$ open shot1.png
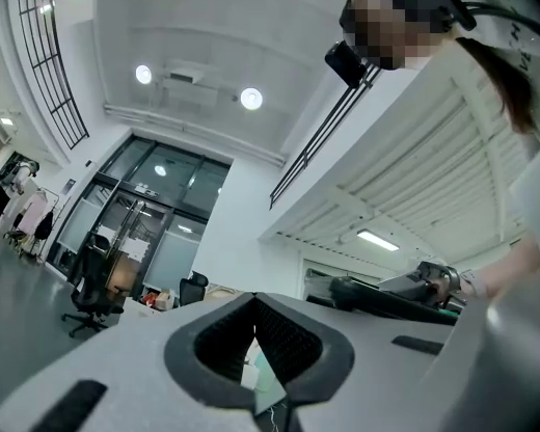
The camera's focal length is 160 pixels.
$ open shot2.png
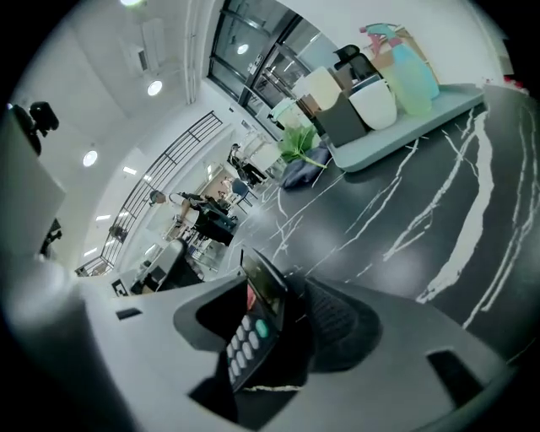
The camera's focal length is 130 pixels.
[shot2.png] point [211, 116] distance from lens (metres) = 3.89
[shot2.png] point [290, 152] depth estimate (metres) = 0.37
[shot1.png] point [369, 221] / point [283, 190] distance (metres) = 1.74
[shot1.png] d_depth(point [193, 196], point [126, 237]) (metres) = 0.97
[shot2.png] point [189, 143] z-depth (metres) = 3.75
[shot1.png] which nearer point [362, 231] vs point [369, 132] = point [369, 132]
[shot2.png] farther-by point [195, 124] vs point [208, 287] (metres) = 3.61
